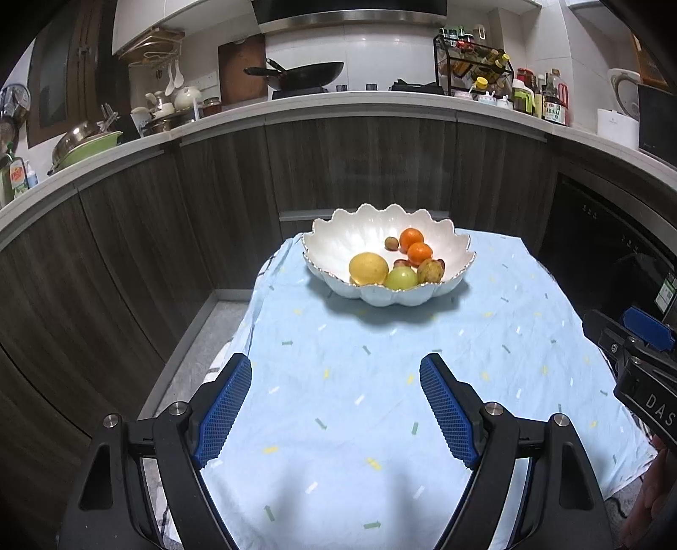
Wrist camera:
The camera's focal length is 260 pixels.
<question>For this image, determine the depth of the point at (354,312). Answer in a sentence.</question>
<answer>Measured from the camera, the point at (354,312) is 14.5 inches away.</answer>
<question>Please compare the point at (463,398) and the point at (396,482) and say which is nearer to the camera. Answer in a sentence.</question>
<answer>Of the point at (463,398) and the point at (396,482), the one in front from the camera's view is the point at (463,398).</answer>
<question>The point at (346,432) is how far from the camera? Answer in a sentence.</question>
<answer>The depth of the point at (346,432) is 9.0 inches.</answer>
